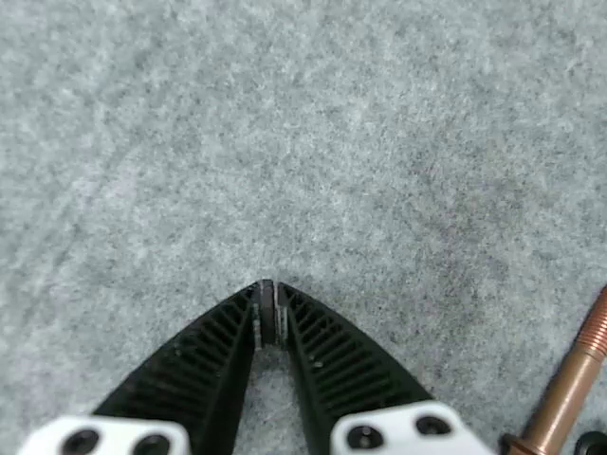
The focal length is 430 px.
The camera is separated from the loose bolt at pixel column 569, row 389 by 0.141 meters.
In camera coordinates, the worktop at pixel column 285, row 142 has a depth of 0.140 meters.
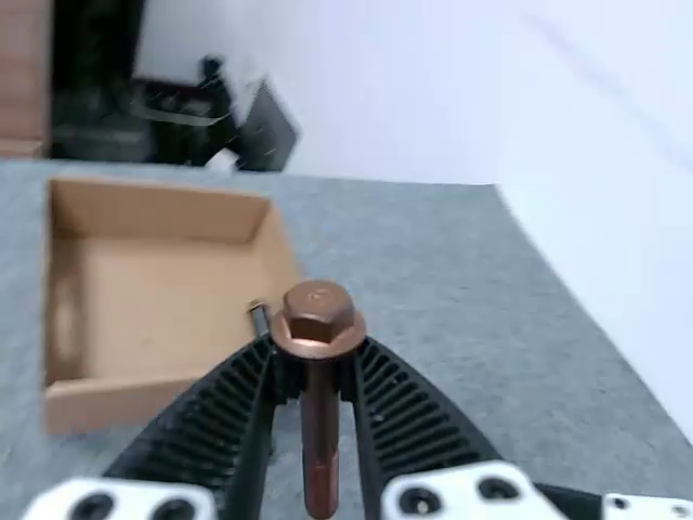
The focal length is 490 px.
The camera is separated from pixel column 498, row 22 by 0.831 meters.
In camera coordinates, the white wall at pixel column 454, row 75 has a depth of 0.919 meters.
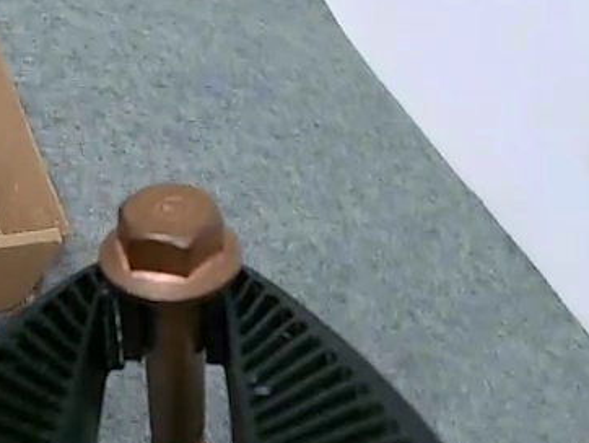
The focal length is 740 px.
The camera is separated from pixel column 475, row 90 by 0.718 meters.
In camera coordinates, the bolt at pixel column 168, row 240 has a depth of 0.105 meters.
